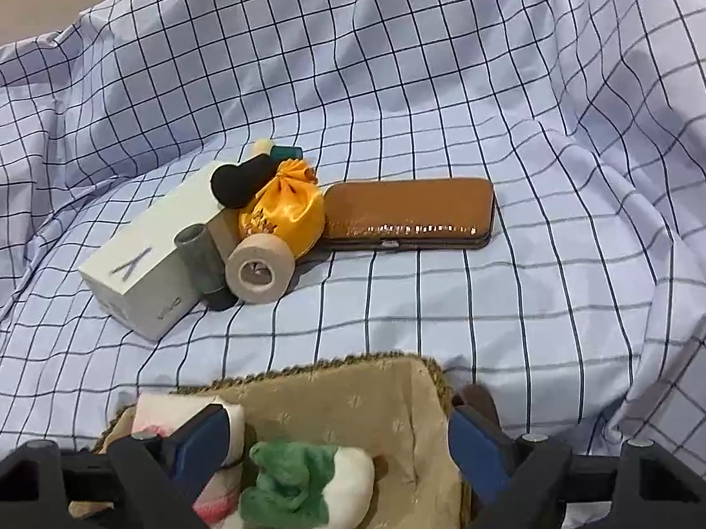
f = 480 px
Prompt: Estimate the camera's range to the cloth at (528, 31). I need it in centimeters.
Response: 45.3 centimeters

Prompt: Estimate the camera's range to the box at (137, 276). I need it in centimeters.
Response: 35.1 centimeters

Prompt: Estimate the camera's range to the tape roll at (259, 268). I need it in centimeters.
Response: 37.2 centimeters

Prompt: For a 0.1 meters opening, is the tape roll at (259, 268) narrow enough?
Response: yes

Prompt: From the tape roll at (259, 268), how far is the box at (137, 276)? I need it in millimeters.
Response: 97 millimeters

